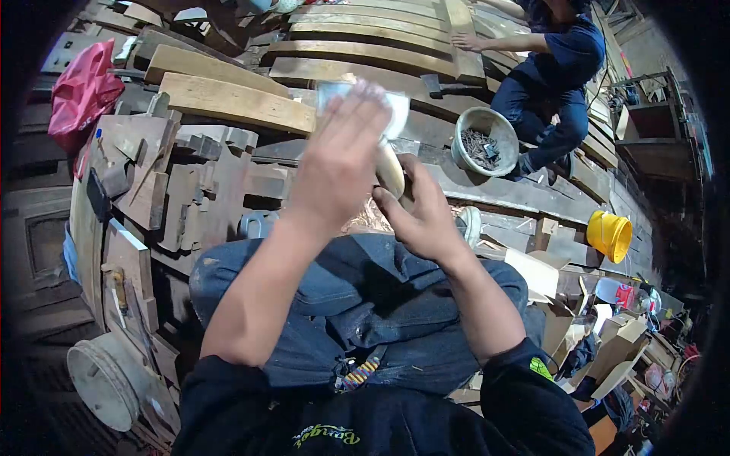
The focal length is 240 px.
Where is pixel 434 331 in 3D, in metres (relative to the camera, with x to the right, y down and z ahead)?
(0.129, 0.177, 0.380)

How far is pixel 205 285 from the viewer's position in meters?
0.26

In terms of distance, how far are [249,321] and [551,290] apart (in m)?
0.74

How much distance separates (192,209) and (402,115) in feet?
1.75

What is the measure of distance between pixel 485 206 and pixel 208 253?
102.7 centimetres

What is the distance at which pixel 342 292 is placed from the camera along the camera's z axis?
383 millimetres

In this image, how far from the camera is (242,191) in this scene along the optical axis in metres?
0.74

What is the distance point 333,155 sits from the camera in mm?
191

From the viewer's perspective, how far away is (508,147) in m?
0.77

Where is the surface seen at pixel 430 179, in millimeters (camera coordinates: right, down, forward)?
(71, -56, 233)

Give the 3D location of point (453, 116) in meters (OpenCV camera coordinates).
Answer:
(0.396, -0.509, 0.870)

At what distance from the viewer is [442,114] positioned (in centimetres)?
86.5

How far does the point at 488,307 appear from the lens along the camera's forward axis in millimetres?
252

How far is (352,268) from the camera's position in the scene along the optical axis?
0.41 meters

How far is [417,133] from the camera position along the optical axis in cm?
94.8
